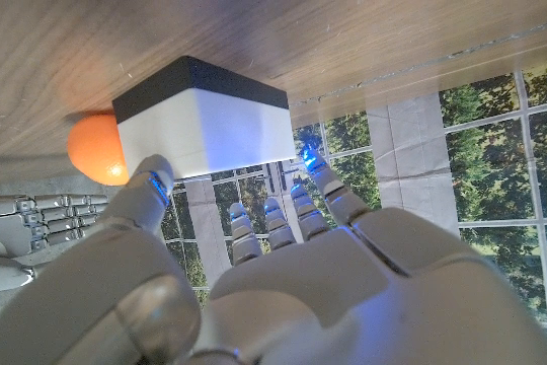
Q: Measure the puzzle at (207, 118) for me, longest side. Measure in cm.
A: Around 18 centimetres long.
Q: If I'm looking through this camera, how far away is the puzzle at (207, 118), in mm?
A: Depth: 180 millimetres.
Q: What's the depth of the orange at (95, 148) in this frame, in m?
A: I'd say 0.23 metres.
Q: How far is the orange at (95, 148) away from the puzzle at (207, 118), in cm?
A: approx 14 centimetres
